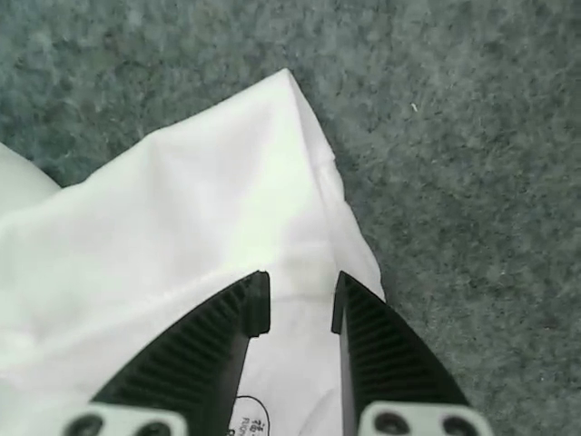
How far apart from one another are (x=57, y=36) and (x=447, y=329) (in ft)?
0.559

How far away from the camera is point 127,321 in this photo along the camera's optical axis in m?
0.132

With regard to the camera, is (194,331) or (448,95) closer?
(194,331)

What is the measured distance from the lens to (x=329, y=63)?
129 mm

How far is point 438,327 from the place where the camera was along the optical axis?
0.537 ft

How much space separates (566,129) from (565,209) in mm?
29

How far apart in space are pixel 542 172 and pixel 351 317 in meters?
0.088

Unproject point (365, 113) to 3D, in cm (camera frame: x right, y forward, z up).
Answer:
(2.2, 13.4, 3.4)

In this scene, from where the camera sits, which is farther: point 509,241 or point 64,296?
point 509,241

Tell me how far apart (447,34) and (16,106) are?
0.138 metres

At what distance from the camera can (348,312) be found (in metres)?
0.111

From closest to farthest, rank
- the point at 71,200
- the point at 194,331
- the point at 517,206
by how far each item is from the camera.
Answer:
1. the point at 194,331
2. the point at 71,200
3. the point at 517,206

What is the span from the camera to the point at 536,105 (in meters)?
0.134

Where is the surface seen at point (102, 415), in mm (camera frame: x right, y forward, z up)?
(-34, 71, -34)

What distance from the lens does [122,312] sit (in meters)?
0.131

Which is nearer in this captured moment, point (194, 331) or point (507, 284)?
point (194, 331)

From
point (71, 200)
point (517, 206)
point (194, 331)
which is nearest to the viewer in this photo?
point (194, 331)

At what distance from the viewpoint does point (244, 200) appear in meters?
0.129

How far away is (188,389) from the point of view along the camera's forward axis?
0.083 m

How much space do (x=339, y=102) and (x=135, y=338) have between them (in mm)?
101

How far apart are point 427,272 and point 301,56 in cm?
9.0

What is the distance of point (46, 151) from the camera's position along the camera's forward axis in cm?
13.6

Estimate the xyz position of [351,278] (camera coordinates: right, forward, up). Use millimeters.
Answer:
(17, 129, -19)
